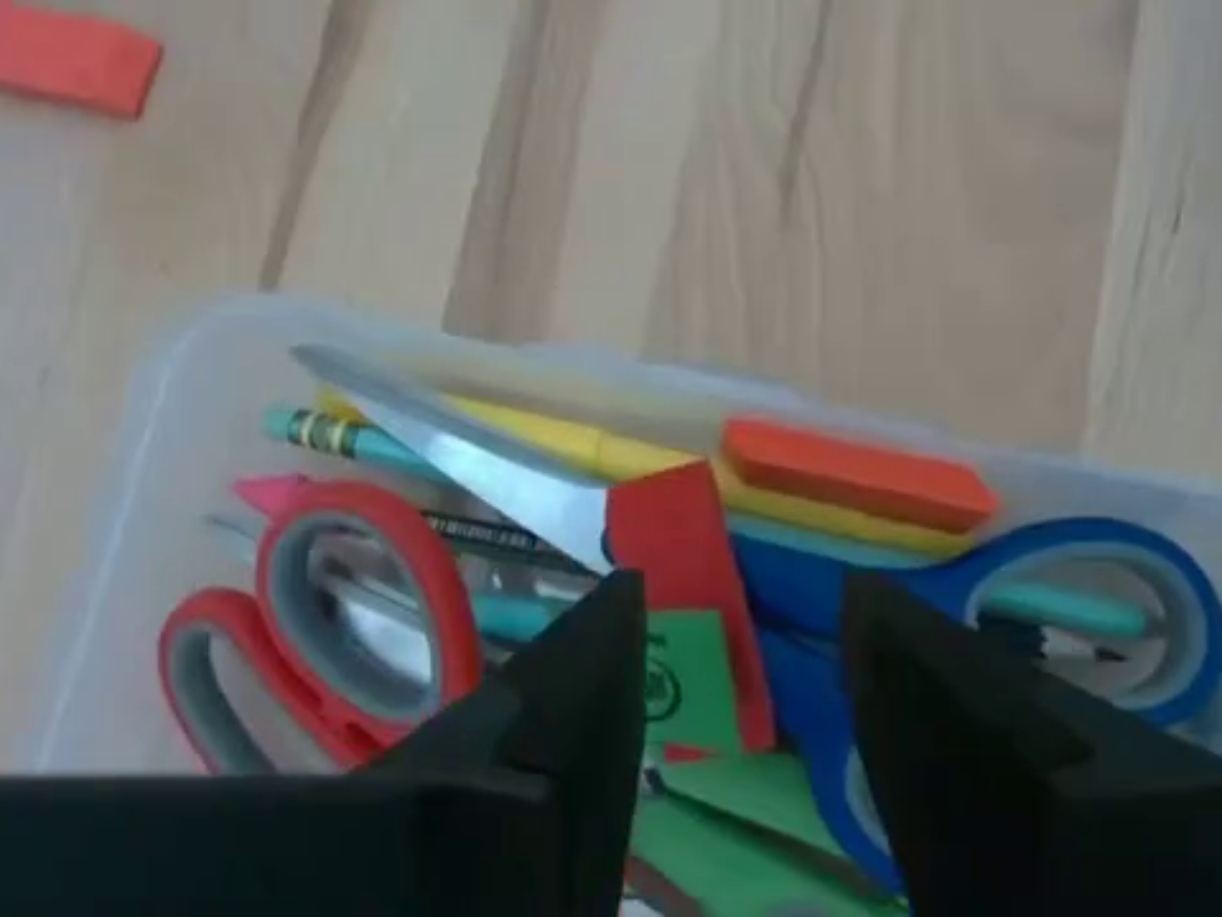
If the orange block at pixel (887, 482) tows the yellow pencil at pixel (604, 454) behind it, which way is the pair heading in the image, left or right? Format: JSON
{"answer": "right"}
If a gripper meant to grasp the rightmost of the yellow pencil at pixel (604, 454) or the orange block at pixel (887, 482) in the image slipped onto the other one, which did it end up grasping? Format: JSON
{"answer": "the yellow pencil"}
